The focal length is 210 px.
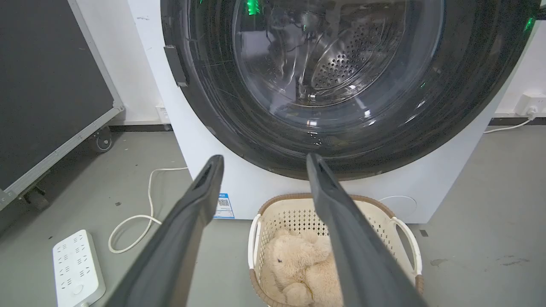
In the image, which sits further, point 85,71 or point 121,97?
point 121,97

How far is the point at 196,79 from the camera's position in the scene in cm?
33.2

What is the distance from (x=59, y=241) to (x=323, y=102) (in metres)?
0.893

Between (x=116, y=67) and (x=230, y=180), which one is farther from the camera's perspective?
(x=116, y=67)

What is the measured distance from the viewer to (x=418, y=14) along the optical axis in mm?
299

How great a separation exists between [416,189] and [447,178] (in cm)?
6.7

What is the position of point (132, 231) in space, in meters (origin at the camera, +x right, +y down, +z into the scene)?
(-0.432, 0.257, 0.637)

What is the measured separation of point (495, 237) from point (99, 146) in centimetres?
152.8

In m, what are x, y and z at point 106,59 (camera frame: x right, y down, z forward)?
(-0.755, -0.410, 0.922)

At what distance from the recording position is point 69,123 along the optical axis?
0.795 m

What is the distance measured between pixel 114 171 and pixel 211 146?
0.726 meters

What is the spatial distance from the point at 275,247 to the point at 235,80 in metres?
0.348

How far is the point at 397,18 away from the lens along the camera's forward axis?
0.313m

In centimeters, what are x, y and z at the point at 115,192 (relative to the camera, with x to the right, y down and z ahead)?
(-59.8, 16.9, 78.4)

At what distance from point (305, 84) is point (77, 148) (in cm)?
129.8

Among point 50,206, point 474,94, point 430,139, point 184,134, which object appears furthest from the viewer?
point 50,206

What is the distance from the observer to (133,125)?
113.9 cm

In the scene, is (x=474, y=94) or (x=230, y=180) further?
(x=230, y=180)

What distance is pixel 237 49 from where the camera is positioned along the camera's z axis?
0.343 meters

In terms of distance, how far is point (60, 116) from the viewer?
0.762 metres

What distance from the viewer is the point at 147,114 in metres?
1.082

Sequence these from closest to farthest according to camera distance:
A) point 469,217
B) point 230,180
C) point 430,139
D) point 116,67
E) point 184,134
point 430,139
point 184,134
point 230,180
point 469,217
point 116,67

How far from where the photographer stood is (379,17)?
31.5 centimetres
